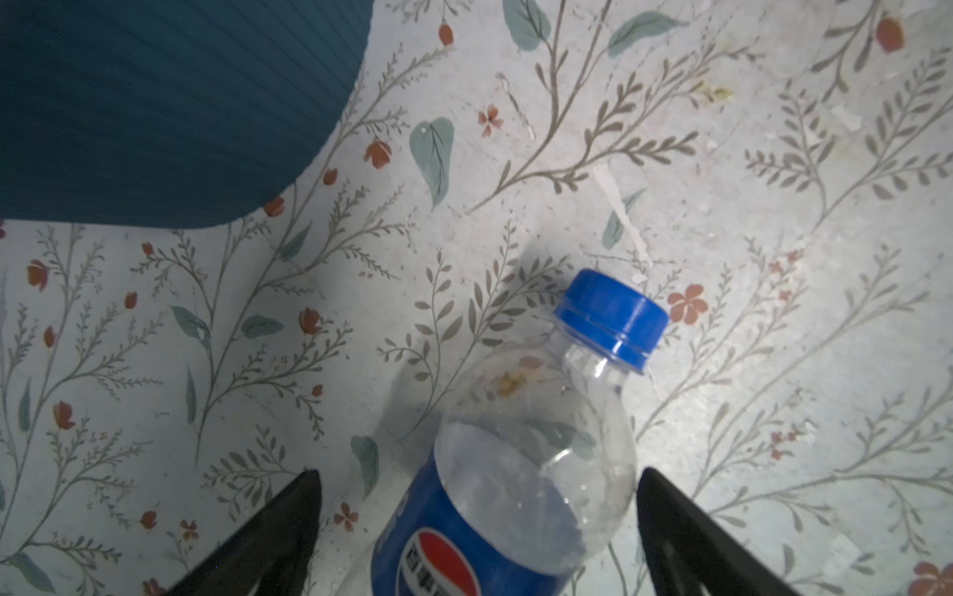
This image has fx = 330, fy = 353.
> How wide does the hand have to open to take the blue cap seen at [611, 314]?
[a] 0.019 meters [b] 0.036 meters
a
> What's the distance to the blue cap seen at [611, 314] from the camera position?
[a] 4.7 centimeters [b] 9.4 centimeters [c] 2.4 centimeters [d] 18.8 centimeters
b
